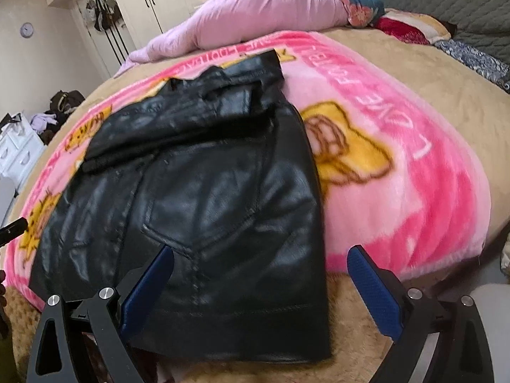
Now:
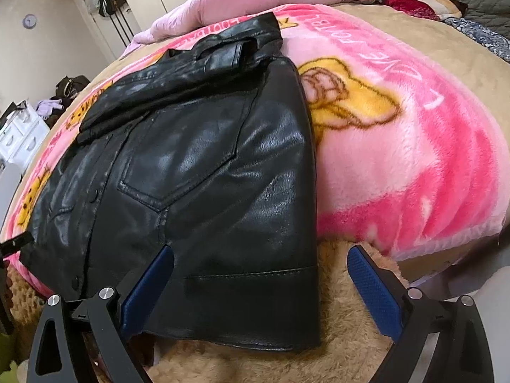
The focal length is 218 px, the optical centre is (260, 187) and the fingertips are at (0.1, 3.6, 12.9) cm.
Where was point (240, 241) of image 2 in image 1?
[268, 285]
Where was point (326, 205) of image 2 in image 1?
[330, 250]
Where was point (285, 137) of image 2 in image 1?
[299, 197]
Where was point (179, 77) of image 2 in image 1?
[190, 120]
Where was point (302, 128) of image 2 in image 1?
[312, 188]
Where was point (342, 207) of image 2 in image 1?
[343, 250]
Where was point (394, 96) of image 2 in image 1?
[388, 150]
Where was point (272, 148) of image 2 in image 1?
[289, 206]
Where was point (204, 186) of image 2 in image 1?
[232, 238]
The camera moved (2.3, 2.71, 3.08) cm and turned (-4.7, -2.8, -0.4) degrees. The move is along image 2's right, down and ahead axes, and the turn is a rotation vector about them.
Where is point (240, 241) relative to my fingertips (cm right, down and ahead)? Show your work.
Match in image 1: (268, 285)
Lens distortion: small
With the camera's turn undone = (268, 285) rotated by (4.7, 2.8, 0.4) degrees = (278, 265)
Parallax in x = 278 - 240 = 38 px
Pixels from centre = 278 - 260 = 18 px
Depth = (focal length * move right - pixels from centre * move ahead) / parallax = (218 * 2.3 - 18 * 3.08) / 38 = (501.4 - 55.44) / 38 = 445.96 / 38 = 11.7 cm
Right of the camera = (x - centre x) * depth / focal length = (240 - 260) * 11.7 / 218 = -1.1 cm
Down from the camera = (y - centre y) * depth / focal length = (241 - 187) * 11.7 / 218 = 2.9 cm
Offset = (right, down, depth) - fingertips = (-1.1, 2.9, 11.7) - (0.1, 3.6, 12.9) = (-1.2, -0.7, -1.2) cm
Between the fingers? yes
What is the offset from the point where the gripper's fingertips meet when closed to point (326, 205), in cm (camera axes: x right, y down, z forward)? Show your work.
Match in image 1: (330, 250)
Lens distortion: too large to triangulate
Depth by eye ~ 14.3 cm
Right of the camera = (x - centre x) * depth / focal length = (326 - 260) * 14.3 / 218 = 4.3 cm
Down from the camera = (y - centre y) * depth / focal length = (205 - 187) * 14.3 / 218 = 1.2 cm
Offset = (right, down, depth) - fingertips = (4.3, 1.2, 14.3) - (0.1, 3.6, 12.9) = (4.2, -2.4, 1.4) cm
Between the fingers? no
